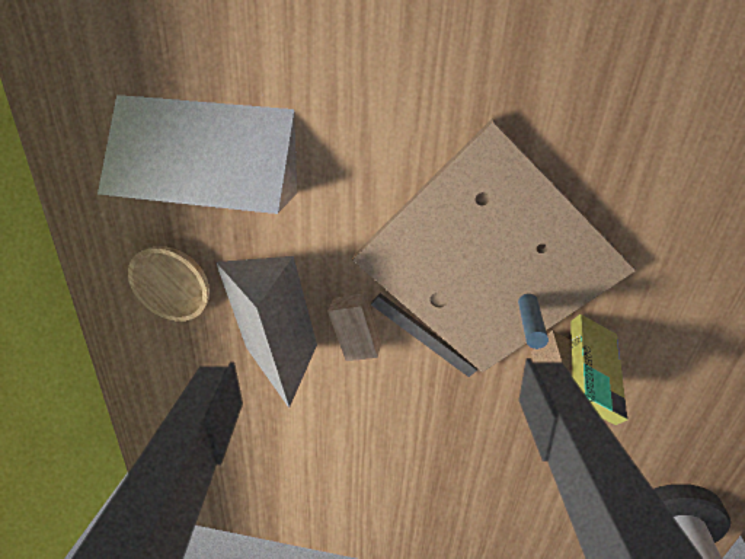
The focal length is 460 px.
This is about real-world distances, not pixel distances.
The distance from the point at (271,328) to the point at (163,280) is 17 centimetres.
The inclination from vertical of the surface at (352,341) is 90°.
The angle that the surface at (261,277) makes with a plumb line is 0°.
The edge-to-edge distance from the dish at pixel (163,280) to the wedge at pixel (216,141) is 6 centimetres.
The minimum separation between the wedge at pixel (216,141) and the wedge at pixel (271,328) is 6 centimetres.
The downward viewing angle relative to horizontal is 59°.
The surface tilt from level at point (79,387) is 90°.
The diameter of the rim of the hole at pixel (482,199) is 1 centimetre.
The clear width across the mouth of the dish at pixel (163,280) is 7 centimetres.
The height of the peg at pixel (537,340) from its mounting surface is 6 centimetres.
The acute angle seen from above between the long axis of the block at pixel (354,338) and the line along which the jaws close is 76°.
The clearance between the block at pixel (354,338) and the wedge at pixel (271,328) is 3 centimetres.
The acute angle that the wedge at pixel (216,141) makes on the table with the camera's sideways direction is 3°.
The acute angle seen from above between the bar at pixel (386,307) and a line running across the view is 37°.
